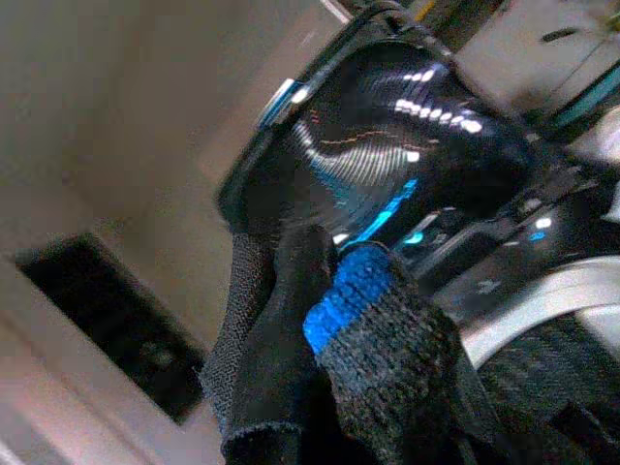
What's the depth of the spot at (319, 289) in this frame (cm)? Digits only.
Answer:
7
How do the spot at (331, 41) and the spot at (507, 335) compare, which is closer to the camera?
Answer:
spot at (507, 335)
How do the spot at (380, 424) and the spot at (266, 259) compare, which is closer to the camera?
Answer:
spot at (380, 424)
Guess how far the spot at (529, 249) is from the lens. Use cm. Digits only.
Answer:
49
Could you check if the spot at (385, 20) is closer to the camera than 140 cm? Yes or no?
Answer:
yes
